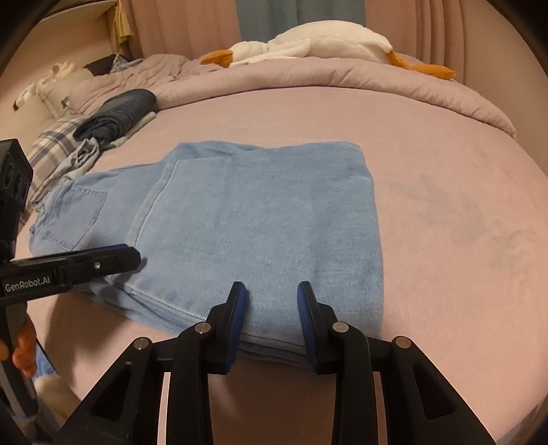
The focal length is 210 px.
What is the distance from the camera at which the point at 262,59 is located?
459 millimetres

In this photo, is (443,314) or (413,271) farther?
(413,271)

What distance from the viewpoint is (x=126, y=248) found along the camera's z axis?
0.400 ft

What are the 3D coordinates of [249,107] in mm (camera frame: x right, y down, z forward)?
(-45, -236, 346)

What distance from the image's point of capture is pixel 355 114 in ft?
0.902

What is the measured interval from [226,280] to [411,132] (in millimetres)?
303

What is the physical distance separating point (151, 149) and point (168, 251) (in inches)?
10.21

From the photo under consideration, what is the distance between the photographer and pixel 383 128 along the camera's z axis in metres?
0.237

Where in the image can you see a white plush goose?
(308, 45)

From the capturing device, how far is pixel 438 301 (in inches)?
3.62

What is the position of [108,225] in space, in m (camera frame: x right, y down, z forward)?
(-0.171, -0.007, 0.168)

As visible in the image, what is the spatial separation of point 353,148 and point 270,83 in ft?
1.274

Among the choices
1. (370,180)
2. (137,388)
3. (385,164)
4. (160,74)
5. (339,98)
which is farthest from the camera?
(160,74)

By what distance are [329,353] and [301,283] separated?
0.150ft

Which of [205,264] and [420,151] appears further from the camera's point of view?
[420,151]

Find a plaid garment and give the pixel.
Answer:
(58,144)

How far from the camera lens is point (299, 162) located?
171 mm

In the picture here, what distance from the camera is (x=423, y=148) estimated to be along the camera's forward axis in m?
0.200

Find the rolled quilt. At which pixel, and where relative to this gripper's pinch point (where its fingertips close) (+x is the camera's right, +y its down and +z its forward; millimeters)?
(343, 79), offset (162, -398, 248)

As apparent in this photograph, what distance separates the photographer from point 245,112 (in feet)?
1.087
